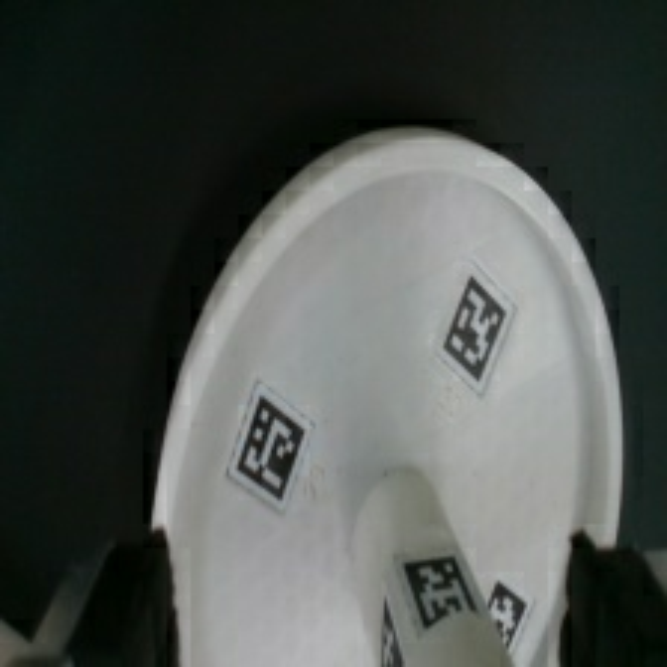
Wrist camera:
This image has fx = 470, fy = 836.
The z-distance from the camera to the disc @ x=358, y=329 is 18.5 cm.
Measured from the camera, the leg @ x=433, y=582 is 16.4 cm away.
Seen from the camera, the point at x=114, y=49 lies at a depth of 15.4 cm.
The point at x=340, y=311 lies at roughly 18.2 cm from the camera.
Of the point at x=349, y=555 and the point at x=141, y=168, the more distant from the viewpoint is the point at x=349, y=555.
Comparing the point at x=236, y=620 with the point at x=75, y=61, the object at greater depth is the point at x=236, y=620.
